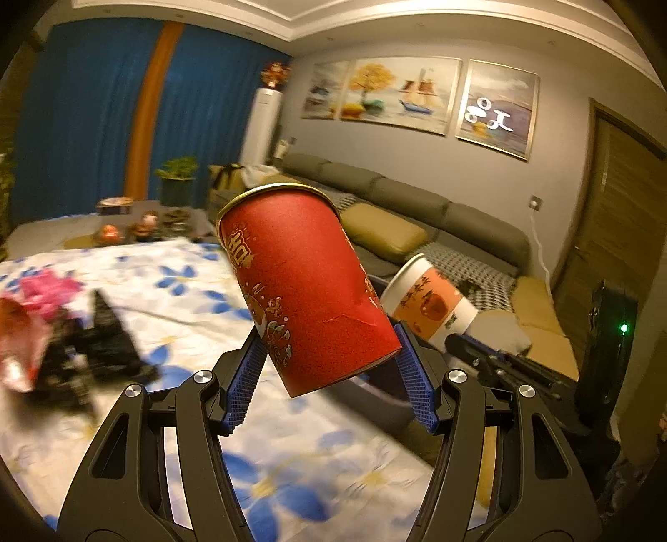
[request] Tell me the distance from the viewpoint to the white-and-orange cup at (429, 299). In meters, please. A rough figure will do.
[reply] Roughly 0.2 meters
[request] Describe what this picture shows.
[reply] A black gripper holds a red paper cup over a table with a floral cloth in a living room, with another gripper holding a white and orange cup and a long sofa behind.
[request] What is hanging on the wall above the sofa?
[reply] Framed pictures are hanging on the wall above the sofa.
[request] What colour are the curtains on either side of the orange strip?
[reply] The curtains are blue.
[request] Need to know the nearer one: pixel (389, 182) or the spot at (304, 283).
[reply] The spot at (304, 283)
